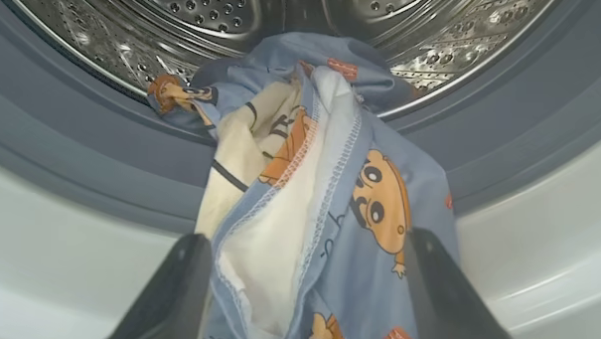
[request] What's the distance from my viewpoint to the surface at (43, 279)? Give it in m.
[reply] 0.21 meters or so.
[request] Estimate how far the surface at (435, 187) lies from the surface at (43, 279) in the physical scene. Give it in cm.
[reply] Straight line: 17 centimeters.
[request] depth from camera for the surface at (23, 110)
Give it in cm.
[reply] 20 centimeters or so.
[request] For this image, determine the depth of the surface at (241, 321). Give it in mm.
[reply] I'd estimate 171 millimeters.
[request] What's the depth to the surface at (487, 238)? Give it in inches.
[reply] That's 9 inches.
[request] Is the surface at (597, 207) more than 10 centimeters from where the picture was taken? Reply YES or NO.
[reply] YES
